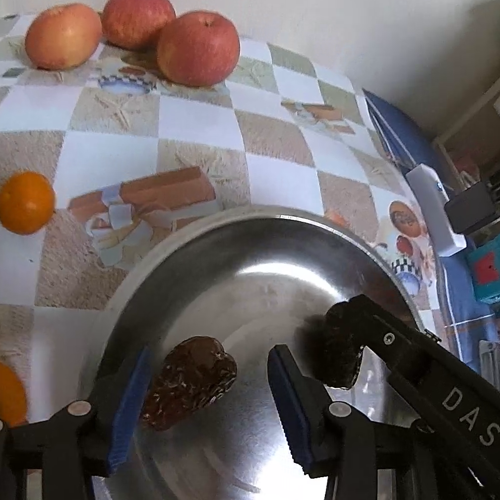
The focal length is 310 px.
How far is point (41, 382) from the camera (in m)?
0.134
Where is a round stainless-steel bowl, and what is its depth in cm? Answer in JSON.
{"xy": [300, 239], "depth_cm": 18.8}
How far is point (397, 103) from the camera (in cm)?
41.7
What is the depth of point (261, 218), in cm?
17.2
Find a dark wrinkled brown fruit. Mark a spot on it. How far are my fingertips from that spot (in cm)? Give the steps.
Where the fingertips would meet: pixel (205, 349), depth ≈ 13.1 cm
Dark wrinkled brown fruit: pixel (191, 383), depth ≈ 13.2 cm
Forward = object depth - fingertip depth = 13.2 - 13.1 = 0.1 cm
Right of the fingertips ≈ -0.6 cm
Down from the fingertips ≈ 1.7 cm
Straight-line distance = √(forward² + right² + down²) = √(0.1² + (-0.6)² + 1.7²) = 1.8 cm
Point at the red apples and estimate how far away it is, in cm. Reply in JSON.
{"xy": [199, 48], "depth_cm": 20.5}
